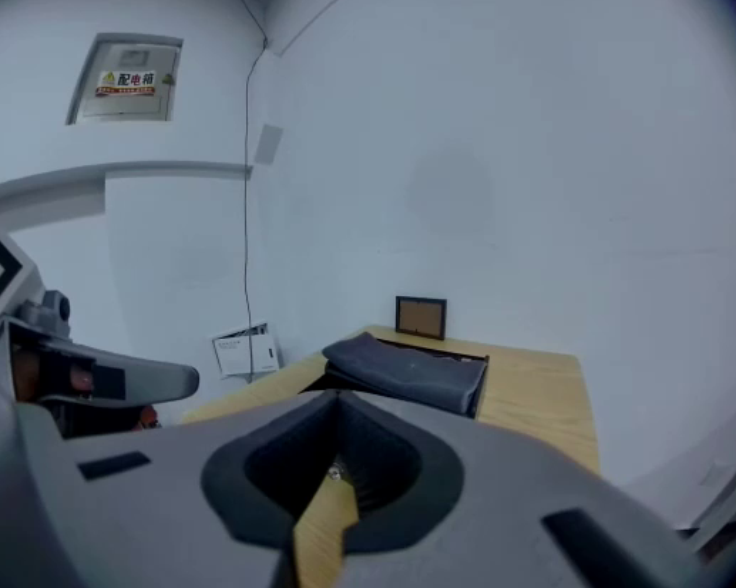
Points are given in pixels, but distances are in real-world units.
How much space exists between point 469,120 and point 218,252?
1011mm

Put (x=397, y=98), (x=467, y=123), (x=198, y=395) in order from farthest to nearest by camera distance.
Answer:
(x=198, y=395) > (x=397, y=98) > (x=467, y=123)

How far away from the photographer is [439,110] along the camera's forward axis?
0.44 m

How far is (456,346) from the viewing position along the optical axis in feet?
1.74

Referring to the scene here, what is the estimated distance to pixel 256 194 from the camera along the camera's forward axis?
908 millimetres

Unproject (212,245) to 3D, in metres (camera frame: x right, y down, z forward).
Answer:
(-0.668, -0.211, 0.775)

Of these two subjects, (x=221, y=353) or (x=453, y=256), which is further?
(x=221, y=353)

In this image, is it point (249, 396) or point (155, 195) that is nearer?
point (249, 396)

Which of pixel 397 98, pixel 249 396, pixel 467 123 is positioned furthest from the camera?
pixel 397 98

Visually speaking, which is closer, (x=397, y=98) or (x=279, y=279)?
(x=397, y=98)

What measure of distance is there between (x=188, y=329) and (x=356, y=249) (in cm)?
77.3

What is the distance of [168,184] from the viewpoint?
0.59 meters

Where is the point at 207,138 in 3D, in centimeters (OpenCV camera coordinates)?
(-66.7, -67.0, 63.6)

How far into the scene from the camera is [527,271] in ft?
1.42

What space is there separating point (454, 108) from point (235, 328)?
3.752 ft

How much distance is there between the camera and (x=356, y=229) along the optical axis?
68.3cm

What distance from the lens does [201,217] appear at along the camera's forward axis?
720 mm

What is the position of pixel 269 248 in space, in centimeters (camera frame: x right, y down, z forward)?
(-47.4, -22.3, 96.1)

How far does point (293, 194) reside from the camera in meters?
0.83

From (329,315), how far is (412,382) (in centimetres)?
60.6

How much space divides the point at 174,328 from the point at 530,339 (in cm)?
118.6

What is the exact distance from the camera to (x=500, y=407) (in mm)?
309

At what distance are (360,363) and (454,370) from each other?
0.459 ft
